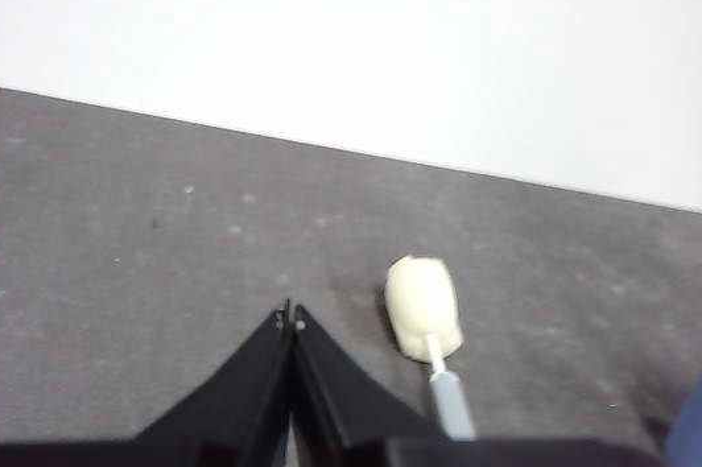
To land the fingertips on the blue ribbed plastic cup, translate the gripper 276 mm right, 236 mm down and 219 mm forward.
